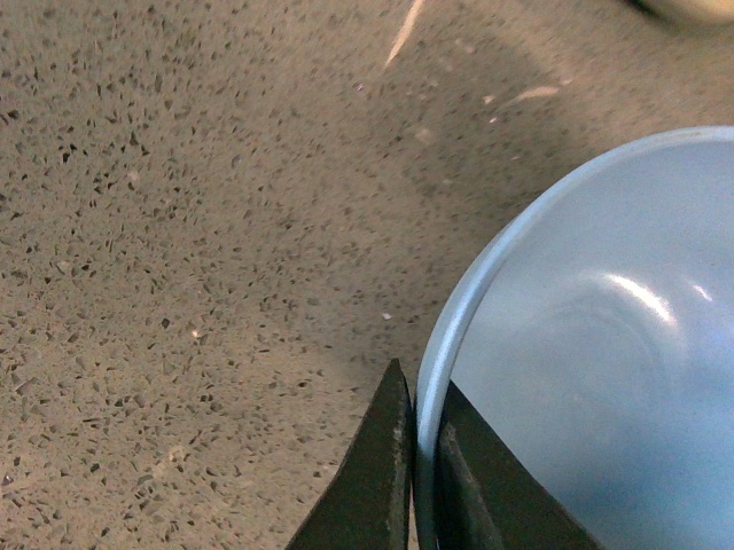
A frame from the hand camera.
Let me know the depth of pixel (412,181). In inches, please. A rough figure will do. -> 6 inches
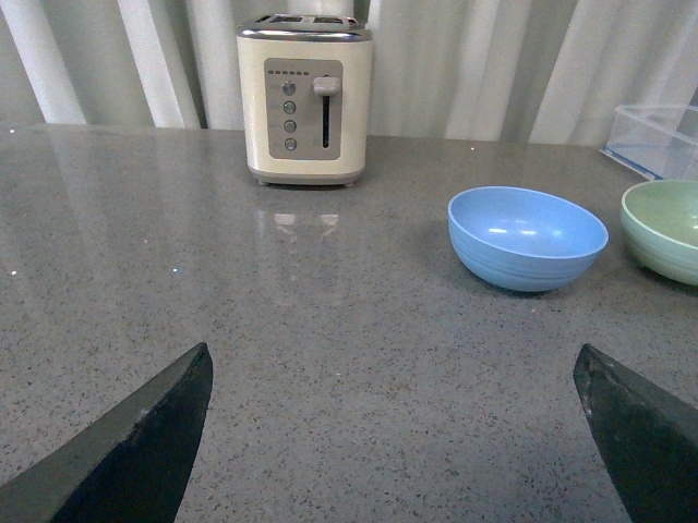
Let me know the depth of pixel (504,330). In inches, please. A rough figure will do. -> 14 inches
